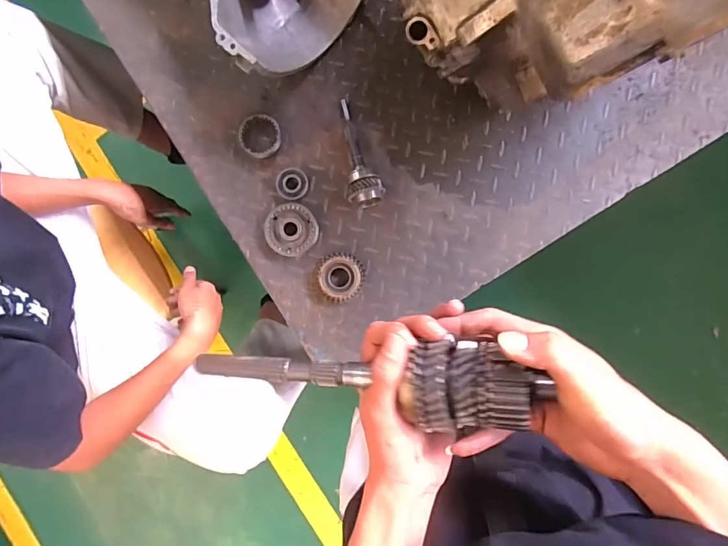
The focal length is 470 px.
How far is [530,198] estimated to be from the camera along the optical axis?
0.722 meters

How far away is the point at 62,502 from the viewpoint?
1.399 meters

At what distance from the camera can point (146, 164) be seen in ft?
4.617

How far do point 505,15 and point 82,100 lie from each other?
0.838 metres

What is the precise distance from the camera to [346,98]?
72.6 cm

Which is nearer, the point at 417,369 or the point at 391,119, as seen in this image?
the point at 417,369

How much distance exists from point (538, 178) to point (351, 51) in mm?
344

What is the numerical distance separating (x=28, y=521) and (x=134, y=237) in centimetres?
106.7

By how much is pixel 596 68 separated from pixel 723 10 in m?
0.087

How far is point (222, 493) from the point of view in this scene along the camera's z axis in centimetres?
138.2

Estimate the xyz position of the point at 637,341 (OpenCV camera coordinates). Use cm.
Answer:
(78.4, 19.9, 143.0)

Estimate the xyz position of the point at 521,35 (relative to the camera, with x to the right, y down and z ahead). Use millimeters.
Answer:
(155, -237, 482)

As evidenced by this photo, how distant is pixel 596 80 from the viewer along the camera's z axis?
0.455 metres

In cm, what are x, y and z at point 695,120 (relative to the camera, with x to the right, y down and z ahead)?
(46.4, -21.6, 70.4)

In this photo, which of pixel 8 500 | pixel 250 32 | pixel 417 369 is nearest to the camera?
pixel 417 369

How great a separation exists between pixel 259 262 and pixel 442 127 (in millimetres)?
347

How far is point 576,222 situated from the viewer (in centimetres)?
72.5

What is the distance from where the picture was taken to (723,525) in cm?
30.1

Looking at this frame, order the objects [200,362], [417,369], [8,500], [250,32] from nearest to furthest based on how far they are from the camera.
1. [417,369]
2. [200,362]
3. [250,32]
4. [8,500]

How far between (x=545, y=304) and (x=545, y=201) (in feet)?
2.811

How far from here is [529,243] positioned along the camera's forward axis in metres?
0.721

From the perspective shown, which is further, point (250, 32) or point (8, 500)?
point (8, 500)
